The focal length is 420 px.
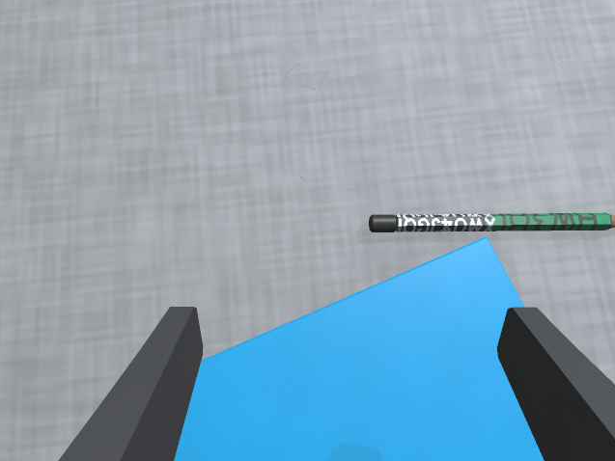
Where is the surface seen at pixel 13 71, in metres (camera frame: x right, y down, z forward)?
(-0.146, -0.079, 0.210)

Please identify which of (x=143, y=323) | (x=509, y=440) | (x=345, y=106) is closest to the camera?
(x=509, y=440)

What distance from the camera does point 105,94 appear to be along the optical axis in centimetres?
20.7

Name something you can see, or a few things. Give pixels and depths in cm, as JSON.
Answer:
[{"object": "box", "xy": [372, 377], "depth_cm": 15.7}, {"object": "pencil", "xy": [491, 222], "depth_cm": 18.3}]

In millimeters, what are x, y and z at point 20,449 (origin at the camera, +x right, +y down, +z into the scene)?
(-117, 90, 172)

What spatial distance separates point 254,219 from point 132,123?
7.7 cm

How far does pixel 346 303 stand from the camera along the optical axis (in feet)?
0.535

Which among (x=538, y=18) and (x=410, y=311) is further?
(x=538, y=18)

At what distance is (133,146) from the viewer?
0.658 feet

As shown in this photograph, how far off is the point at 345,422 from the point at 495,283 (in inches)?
3.09

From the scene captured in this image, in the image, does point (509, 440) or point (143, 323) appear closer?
point (509, 440)

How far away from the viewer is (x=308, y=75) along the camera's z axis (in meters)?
0.208

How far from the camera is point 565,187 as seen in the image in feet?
0.636

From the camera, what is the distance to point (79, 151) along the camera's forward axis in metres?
0.200

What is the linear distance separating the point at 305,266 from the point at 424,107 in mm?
96

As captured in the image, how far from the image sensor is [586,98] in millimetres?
203

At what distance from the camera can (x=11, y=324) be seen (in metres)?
0.183

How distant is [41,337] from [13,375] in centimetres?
1.9
